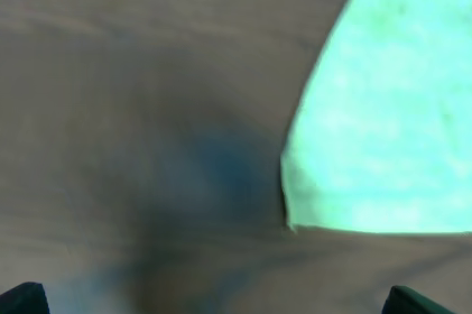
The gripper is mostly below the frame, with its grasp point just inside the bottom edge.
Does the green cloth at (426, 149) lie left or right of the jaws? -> right
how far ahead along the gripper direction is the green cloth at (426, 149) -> 8.3 inches
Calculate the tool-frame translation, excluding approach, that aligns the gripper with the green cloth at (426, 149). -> right by 7.1 inches; down by 1.7 inches
